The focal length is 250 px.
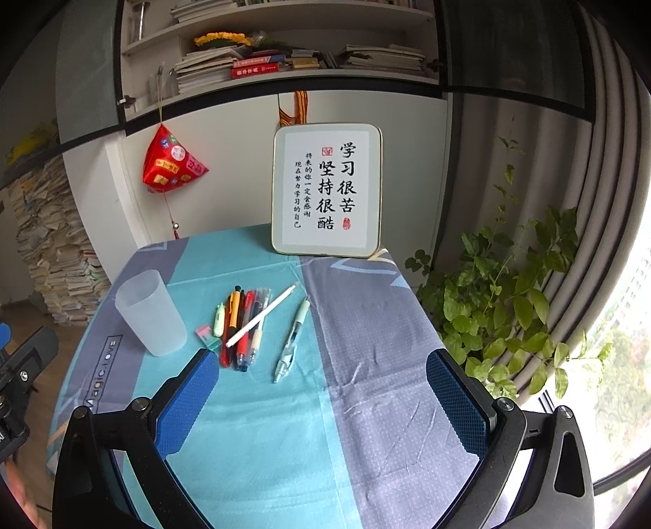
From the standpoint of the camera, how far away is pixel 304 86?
53.9 centimetres

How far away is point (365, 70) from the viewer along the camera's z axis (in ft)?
1.728

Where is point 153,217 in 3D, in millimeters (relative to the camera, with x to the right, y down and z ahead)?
(-575, -202, 686)

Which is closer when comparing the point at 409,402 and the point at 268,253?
the point at 409,402

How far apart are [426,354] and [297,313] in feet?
0.570

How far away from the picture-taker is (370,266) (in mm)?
411

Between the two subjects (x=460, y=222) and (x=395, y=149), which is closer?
(x=395, y=149)

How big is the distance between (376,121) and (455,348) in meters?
0.644

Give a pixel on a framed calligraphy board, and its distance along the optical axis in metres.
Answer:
(328, 189), 0.410 metres

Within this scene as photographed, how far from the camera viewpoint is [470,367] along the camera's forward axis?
0.474 metres

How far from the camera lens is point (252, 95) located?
20.98 inches

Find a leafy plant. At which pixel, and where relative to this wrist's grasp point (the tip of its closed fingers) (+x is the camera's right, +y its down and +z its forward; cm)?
[509, 293], offset (42.5, 0.0, 33.2)

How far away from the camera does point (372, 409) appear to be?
0.734 ft

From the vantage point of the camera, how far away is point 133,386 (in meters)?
0.233

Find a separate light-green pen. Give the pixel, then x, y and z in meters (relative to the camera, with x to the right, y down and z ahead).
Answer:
(293, 340), at (-0.037, 0.076, 0.298)

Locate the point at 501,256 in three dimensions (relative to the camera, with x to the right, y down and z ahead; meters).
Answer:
(0.405, -0.049, 0.467)

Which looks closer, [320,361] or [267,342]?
[320,361]

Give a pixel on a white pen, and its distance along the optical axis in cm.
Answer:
[263, 315], 31.5 cm

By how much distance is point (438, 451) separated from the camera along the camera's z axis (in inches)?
7.00

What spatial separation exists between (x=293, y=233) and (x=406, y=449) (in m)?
0.371

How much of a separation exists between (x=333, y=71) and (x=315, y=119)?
0.529 ft
